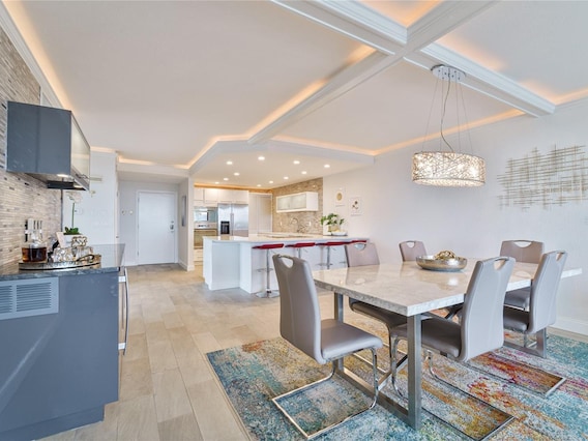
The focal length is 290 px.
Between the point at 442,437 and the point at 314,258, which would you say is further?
the point at 314,258

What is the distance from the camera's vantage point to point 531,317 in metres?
2.01

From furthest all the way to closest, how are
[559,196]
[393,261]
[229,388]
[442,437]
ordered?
1. [393,261]
2. [559,196]
3. [229,388]
4. [442,437]

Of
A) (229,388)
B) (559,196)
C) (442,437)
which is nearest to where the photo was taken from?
(442,437)

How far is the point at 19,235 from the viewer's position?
6.48 ft

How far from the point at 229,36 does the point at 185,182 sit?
530 cm

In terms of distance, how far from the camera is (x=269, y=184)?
810cm

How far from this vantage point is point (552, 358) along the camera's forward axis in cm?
252

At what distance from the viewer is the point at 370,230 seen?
5.60 m

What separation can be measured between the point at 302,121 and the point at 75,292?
3073 mm

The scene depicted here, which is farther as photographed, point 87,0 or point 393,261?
point 393,261

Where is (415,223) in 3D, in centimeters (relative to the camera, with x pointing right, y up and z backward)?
(199, -4, -475)

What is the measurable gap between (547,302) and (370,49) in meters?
2.27

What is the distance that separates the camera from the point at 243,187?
866 cm

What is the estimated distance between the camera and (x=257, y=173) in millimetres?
6273

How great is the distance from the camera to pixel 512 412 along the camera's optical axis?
5.95ft

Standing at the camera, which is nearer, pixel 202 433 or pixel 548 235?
pixel 202 433

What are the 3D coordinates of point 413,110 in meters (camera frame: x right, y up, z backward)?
(1.41, 1.31, -3.43)

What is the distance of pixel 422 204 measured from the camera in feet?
15.2

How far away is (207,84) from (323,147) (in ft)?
8.54

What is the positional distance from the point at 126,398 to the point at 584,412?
2937 millimetres

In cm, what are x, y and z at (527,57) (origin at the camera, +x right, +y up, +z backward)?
(188, 131, -234)

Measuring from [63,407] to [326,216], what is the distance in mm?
5395
